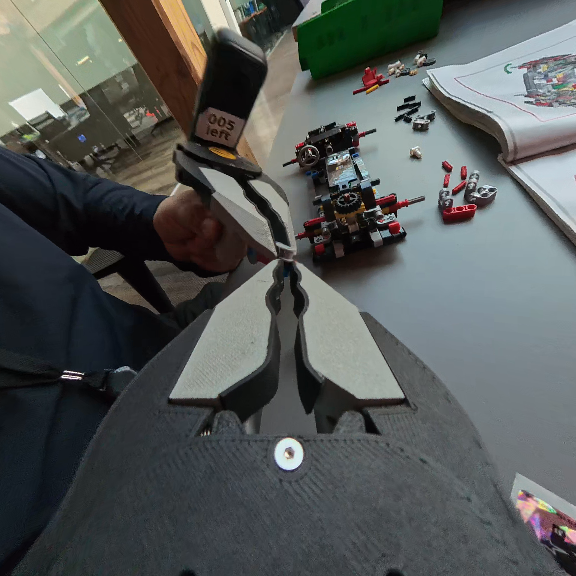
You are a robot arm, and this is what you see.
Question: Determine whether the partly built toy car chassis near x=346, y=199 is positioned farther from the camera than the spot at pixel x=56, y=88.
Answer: no

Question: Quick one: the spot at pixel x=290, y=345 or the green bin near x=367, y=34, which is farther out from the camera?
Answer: The green bin near x=367, y=34 is the more distant one.

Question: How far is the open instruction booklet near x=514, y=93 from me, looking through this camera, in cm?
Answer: That's 25.5 centimeters.

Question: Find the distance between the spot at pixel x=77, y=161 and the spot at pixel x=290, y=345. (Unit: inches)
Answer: ~202.7 inches

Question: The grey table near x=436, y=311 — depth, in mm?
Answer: 170 millimeters or so.

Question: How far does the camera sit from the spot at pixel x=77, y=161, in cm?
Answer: It's about 369.2 centimeters away.

